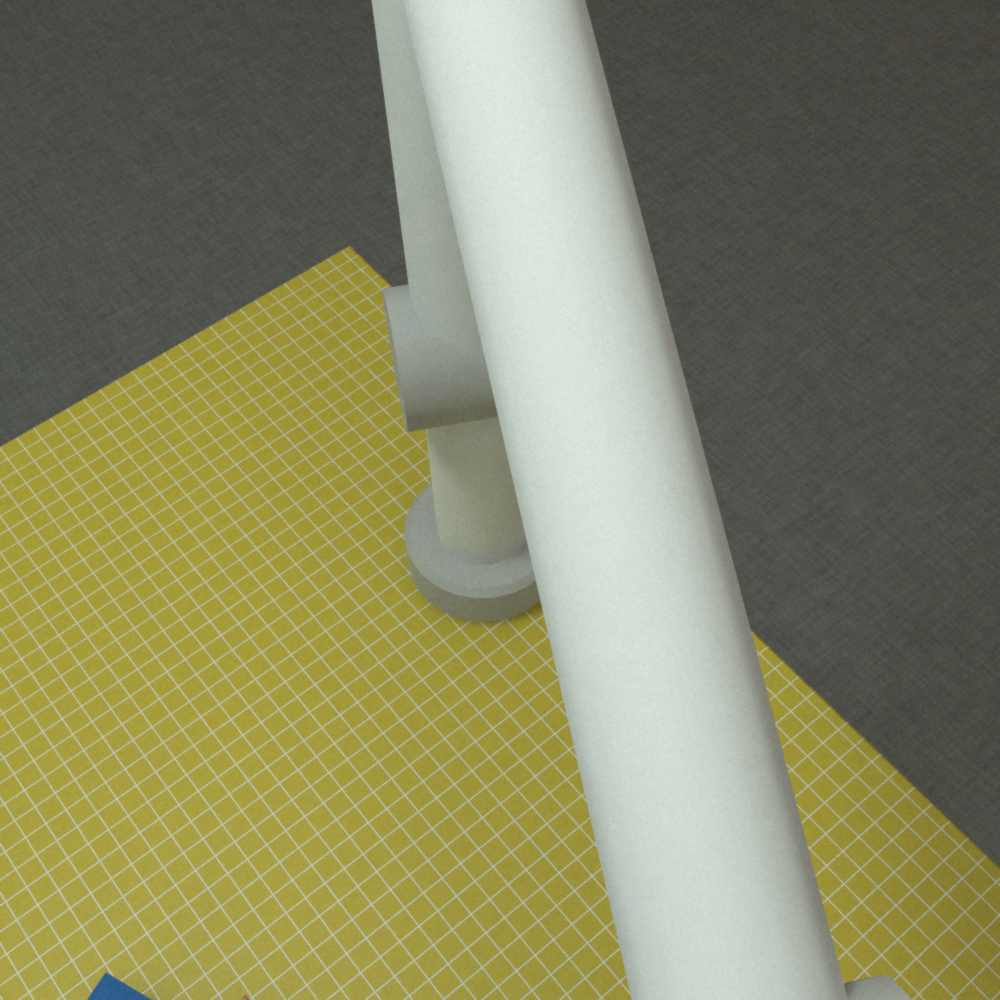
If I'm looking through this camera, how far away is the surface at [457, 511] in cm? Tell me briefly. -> Roughly 71.1cm from the viewpoint.
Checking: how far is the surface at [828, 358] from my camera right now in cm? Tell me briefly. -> Roughly 187.6cm from the viewpoint.
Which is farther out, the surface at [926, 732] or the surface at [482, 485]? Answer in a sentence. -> That's the surface at [926, 732].
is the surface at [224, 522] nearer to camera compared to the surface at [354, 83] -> Yep
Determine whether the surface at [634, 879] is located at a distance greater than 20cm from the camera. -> Yep
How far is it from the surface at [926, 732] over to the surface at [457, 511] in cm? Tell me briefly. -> Somewhere around 103.0cm.
